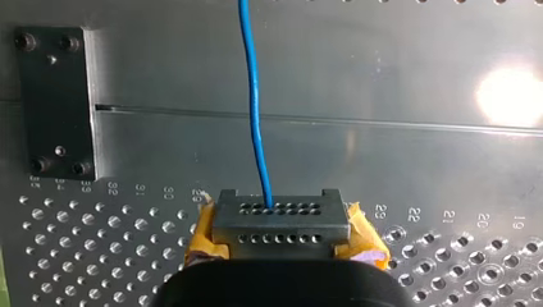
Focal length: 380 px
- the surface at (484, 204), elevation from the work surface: 0.0 centimeters.
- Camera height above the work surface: 23.4 centimeters.
